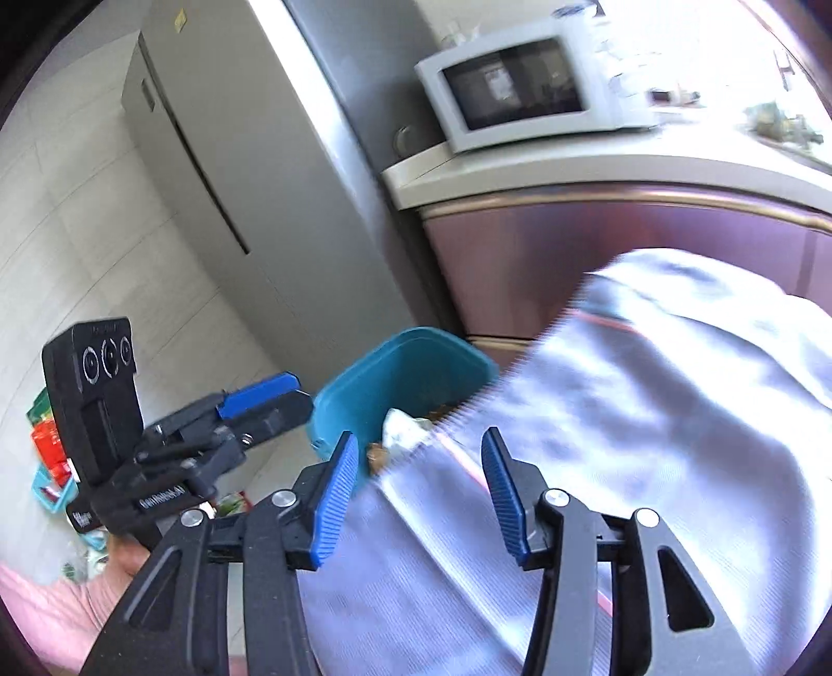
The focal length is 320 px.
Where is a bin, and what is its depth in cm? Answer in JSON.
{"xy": [423, 369], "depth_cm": 45.4}
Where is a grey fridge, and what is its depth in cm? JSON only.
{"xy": [270, 116], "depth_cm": 41.6}
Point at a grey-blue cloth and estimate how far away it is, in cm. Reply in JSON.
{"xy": [680, 393], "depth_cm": 14.7}
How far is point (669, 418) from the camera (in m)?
0.15
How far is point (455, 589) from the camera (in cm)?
13.8
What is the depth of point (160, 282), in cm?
90.7
